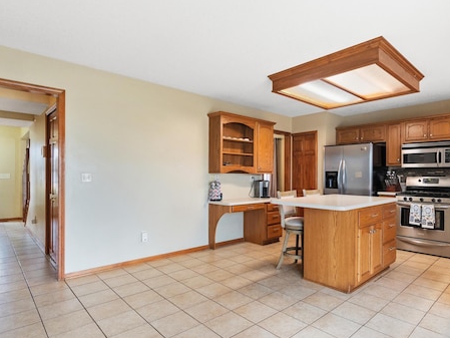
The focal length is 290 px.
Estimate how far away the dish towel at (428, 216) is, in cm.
417.6
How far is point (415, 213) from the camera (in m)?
4.295
